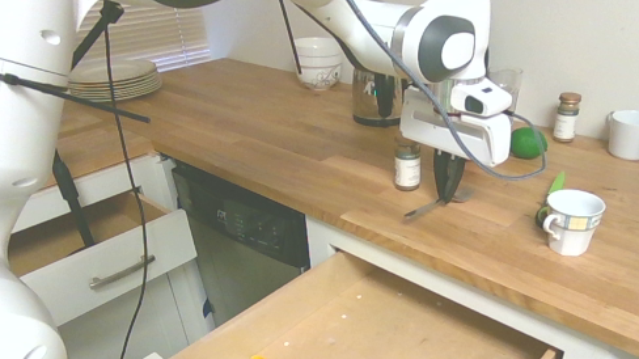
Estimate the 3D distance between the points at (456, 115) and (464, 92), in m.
0.048
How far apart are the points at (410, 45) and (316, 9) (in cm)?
12.5
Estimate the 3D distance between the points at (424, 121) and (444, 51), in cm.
19.0
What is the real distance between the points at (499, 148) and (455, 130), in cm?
8.1
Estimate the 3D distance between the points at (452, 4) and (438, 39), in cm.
6.5
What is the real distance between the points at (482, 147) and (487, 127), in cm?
3.7
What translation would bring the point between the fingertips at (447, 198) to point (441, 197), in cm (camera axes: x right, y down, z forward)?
-1.0, -0.2, -0.6
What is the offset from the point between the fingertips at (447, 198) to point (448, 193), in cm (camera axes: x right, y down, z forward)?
-0.1, -0.7, -2.1
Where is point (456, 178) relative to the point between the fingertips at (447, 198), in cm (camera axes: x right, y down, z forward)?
1.1, -3.0, -3.5
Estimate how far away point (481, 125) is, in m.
0.756
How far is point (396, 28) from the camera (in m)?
0.660
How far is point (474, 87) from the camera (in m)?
0.747
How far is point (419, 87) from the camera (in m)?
0.831
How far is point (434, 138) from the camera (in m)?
0.833
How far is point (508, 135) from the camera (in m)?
0.763
